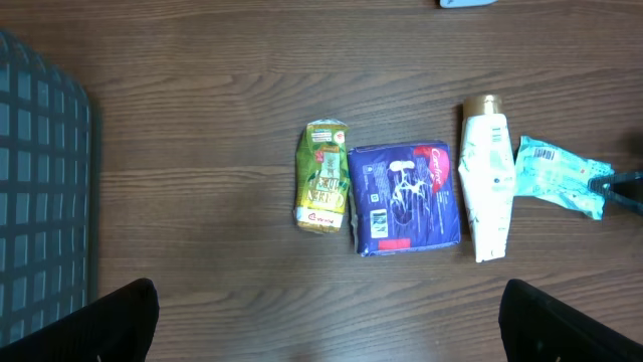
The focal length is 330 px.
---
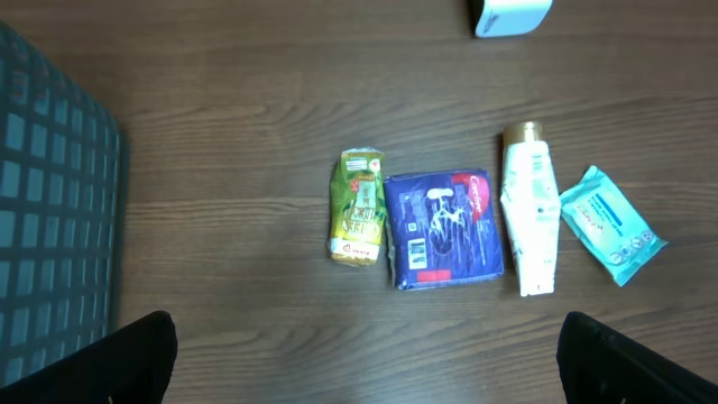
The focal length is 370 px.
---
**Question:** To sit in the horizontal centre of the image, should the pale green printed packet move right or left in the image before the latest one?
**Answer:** left

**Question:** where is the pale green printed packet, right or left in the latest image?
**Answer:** right

